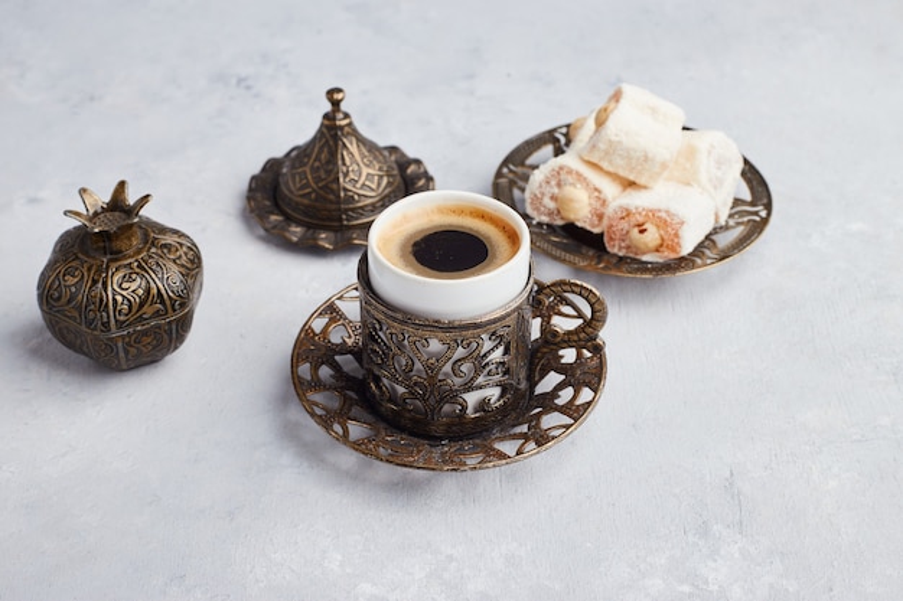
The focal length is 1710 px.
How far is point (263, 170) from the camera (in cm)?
78.8
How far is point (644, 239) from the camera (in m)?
0.706
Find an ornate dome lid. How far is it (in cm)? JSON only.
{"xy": [332, 183], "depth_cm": 74.9}
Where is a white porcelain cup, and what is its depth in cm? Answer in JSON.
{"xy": [447, 254], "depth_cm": 62.2}
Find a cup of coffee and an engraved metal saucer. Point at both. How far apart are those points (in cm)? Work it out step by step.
Cup of coffee: at (453, 314), depth: about 60.4 cm
Engraved metal saucer: at (398, 447), depth: about 61.7 cm
Difference in the image plane: about 5.2 cm
Depth difference = 61.7 - 60.4 = 1.3 cm
Total distance = sqrt(difference in the image plane^2 + depth difference^2) = sqrt(5.2^2 + 1.3^2) = 5.4 cm
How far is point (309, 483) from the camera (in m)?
0.636
